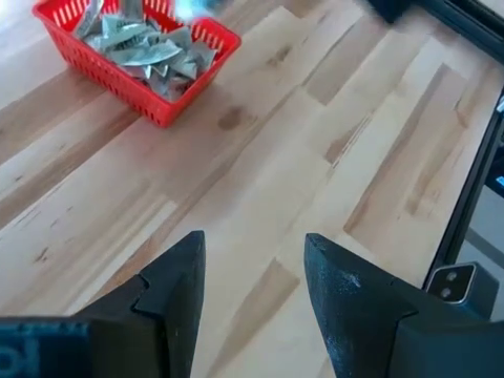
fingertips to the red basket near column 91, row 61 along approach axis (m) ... 0.218
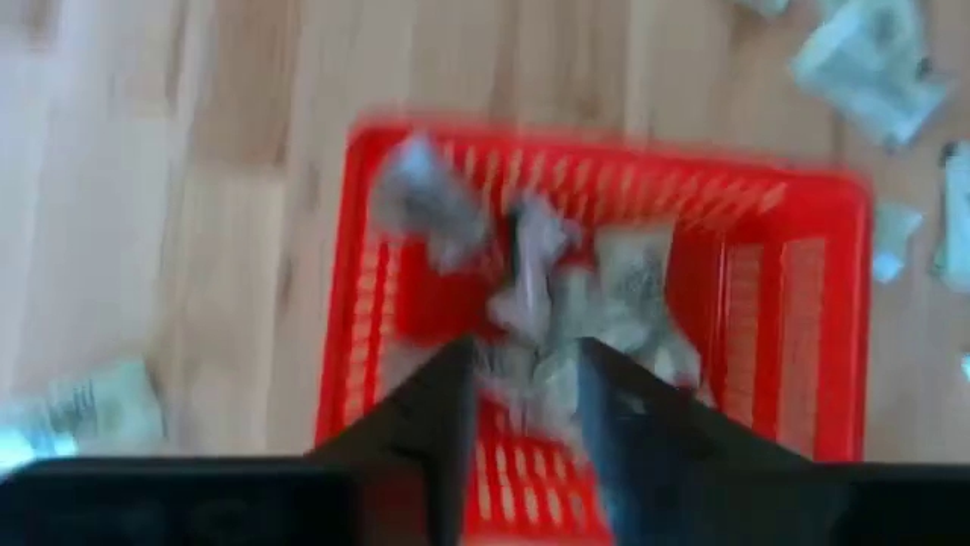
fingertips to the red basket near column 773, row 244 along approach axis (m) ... 0.068
